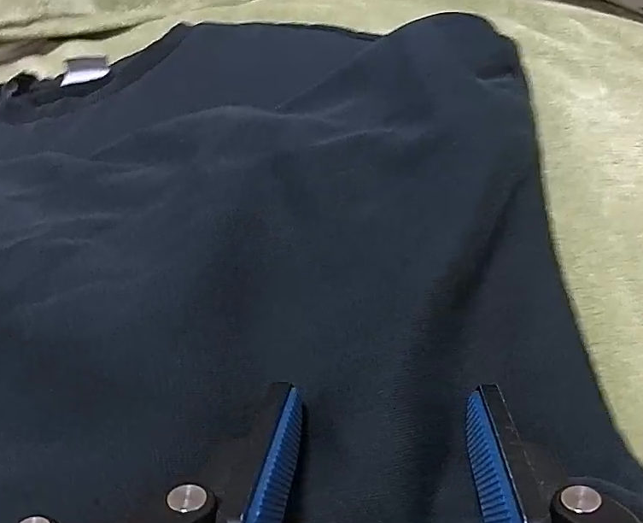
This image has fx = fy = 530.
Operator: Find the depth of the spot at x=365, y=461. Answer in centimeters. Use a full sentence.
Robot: Along the camera's viewing axis, the spot at x=365, y=461 is 10.9 centimeters out.
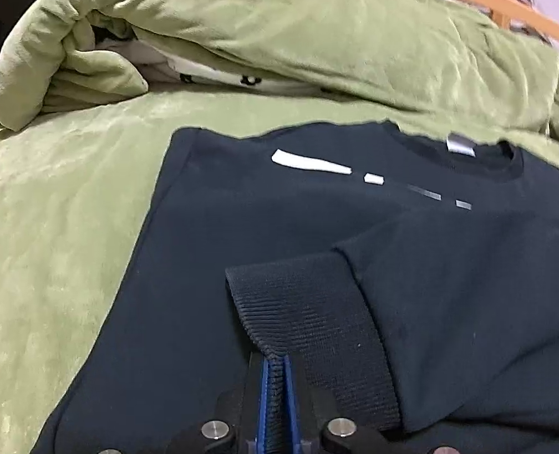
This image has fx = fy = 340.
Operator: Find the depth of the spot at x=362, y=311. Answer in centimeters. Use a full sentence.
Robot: Along the camera's viewing axis, the spot at x=362, y=311 is 12.8 centimeters out.
